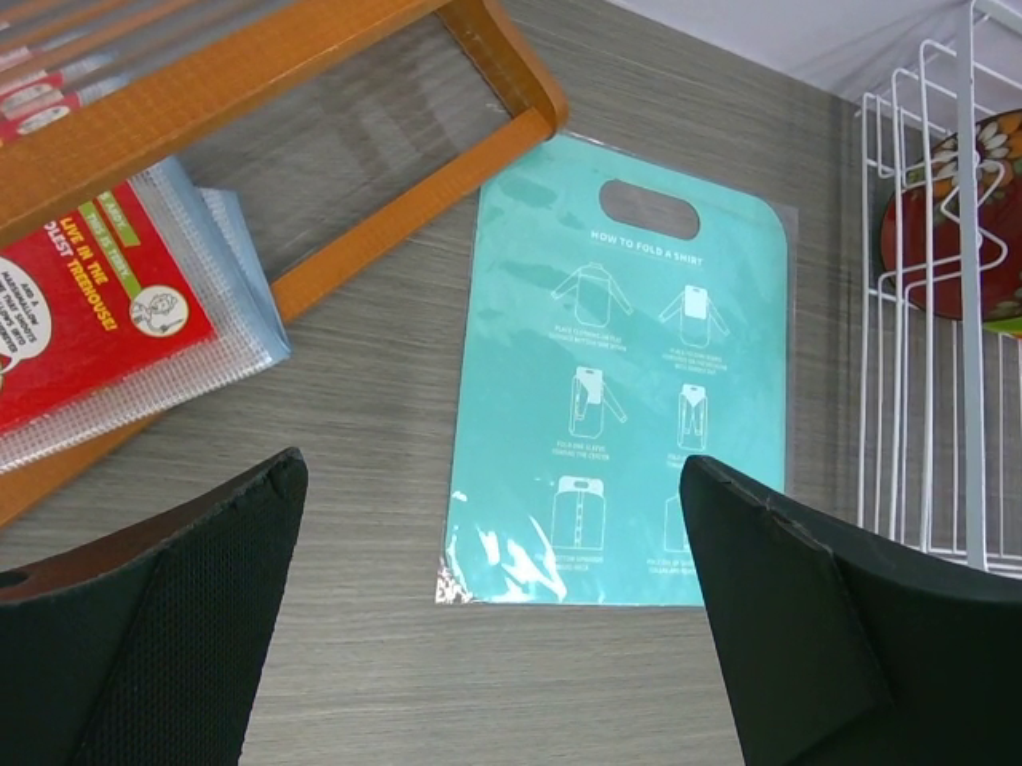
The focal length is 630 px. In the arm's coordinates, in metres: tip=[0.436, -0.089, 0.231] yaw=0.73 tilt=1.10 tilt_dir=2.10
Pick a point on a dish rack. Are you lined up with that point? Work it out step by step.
Dish rack: at (974, 490)
Where the gripper would land if it went straight down: (359, 484)
Offset right in the image ≈ 0.342 m
Offset up in the image ≈ -0.004 m
Image right, in the arm's axes = (cos(yaw), sin(yaw)) = (cos(0.73), sin(0.73)) = (0.745, 0.667)
Image up, in the arm's axes = (-sin(yaw), cos(yaw)) = (-0.667, 0.745)
Move = offset right * image right + offset up * image up = 0.342 * (0.745, 0.667) + (-0.004) * (-0.667, 0.745) = (0.257, 0.225) m
New position = tip + move = (0.436, -0.089) + (0.257, 0.225) = (0.693, 0.136) m
Length of the move = sqrt(0.257^2 + 0.225^2) = 0.342 m
Lined up (within 0.02 m)? 0.342 >= 0.02, so no
